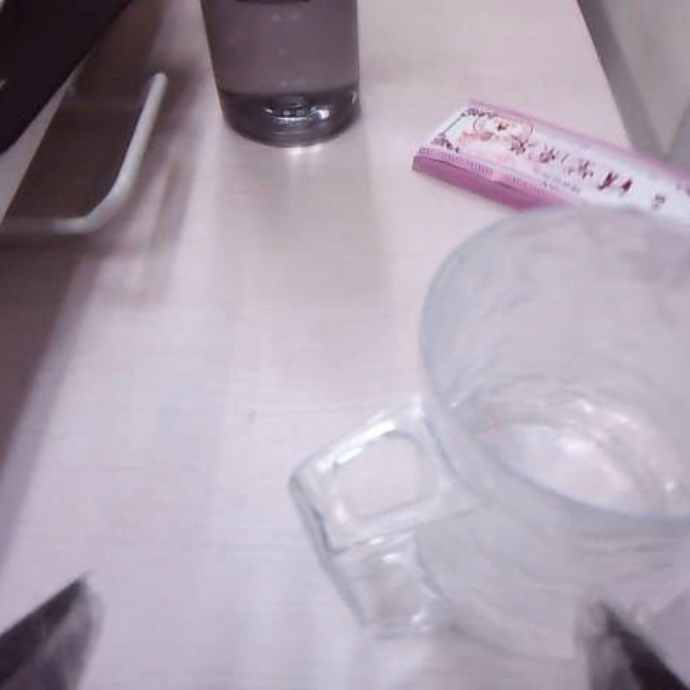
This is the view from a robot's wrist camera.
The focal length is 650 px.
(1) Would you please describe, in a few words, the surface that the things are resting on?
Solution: A pale, light-coloured tabletop
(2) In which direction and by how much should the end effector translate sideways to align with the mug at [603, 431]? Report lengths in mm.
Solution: right by 73
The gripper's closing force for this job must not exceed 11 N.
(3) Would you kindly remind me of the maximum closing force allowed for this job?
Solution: The maximum closing force allowed is 11 N.
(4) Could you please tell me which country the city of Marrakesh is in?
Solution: Marrakesh is in Morocco.
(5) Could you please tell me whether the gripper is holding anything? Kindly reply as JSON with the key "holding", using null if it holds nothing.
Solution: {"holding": null}
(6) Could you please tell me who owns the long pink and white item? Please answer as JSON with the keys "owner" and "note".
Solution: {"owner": null, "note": "I can't tell who owns it from the photo."}
